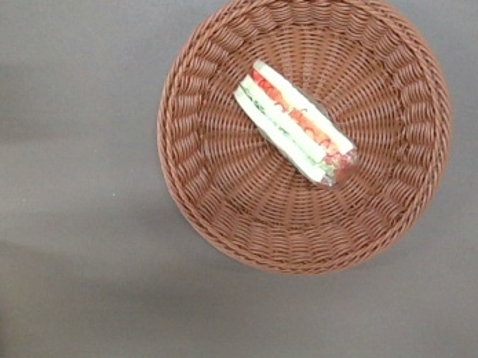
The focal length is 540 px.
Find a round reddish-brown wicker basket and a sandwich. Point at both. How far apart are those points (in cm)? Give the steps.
Round reddish-brown wicker basket: pixel (212, 178), depth ≈ 59.0 cm
Sandwich: pixel (294, 125), depth ≈ 49.0 cm
Gap in the image plane ≈ 9.3 cm
Depth gap = 59.0 − 49.0 = 10.0 cm
Straight-line distance = √(gap in the image plane² + depth gap²) = √(9.3² + 10.0²) = 13.7 cm
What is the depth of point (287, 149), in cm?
49.1
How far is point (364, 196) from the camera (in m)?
0.591
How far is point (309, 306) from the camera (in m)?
0.639
